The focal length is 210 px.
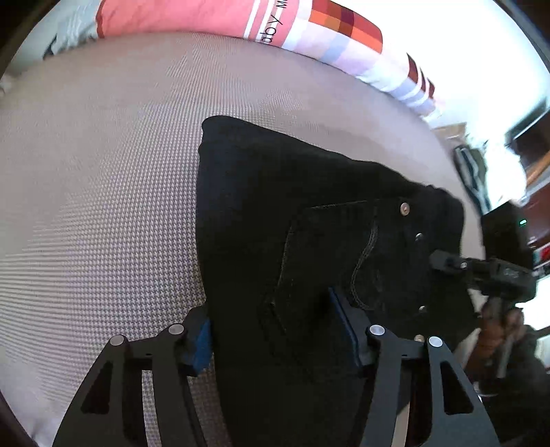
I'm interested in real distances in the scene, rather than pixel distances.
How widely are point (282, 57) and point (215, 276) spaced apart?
1.188 ft

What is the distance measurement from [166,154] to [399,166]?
303 mm

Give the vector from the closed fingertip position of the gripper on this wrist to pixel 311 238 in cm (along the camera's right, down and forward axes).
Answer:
(2.0, -3.3, -1.7)

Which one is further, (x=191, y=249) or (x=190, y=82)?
(x=190, y=82)

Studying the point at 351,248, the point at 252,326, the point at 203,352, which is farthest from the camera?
the point at 351,248

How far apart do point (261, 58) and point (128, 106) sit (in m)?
0.217

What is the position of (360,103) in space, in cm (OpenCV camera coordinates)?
(14.9, -23.0, 30.2)

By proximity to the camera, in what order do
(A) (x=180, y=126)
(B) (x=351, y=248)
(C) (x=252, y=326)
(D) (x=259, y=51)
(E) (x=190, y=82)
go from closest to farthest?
(C) (x=252, y=326), (B) (x=351, y=248), (A) (x=180, y=126), (E) (x=190, y=82), (D) (x=259, y=51)

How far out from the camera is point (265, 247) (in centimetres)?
10.8

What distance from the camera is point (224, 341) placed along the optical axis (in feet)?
0.303

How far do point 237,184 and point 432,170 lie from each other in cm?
43.0

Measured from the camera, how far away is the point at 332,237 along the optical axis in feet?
0.386

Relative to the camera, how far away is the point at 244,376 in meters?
0.088

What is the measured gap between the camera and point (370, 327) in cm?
7.4

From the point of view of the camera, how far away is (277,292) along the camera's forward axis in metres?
0.105

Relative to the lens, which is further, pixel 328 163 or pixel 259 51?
pixel 259 51

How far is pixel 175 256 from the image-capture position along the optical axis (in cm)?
12.0

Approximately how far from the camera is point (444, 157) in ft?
1.456

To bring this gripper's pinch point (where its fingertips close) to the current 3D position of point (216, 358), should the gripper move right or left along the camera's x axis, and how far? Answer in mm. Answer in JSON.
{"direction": "left", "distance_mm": 29}

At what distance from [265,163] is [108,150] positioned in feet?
0.433

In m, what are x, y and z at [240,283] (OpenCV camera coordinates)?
(-0.017, 0.025, 0.104)

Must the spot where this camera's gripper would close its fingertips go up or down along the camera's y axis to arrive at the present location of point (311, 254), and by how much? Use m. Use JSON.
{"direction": "up", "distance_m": 0.024}

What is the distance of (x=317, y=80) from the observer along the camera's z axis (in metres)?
0.276

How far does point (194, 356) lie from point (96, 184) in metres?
0.137

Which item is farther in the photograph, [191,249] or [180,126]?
[180,126]

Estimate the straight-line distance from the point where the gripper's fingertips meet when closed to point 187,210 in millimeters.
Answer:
77

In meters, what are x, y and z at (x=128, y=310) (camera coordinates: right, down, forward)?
(-0.087, 0.045, 0.098)
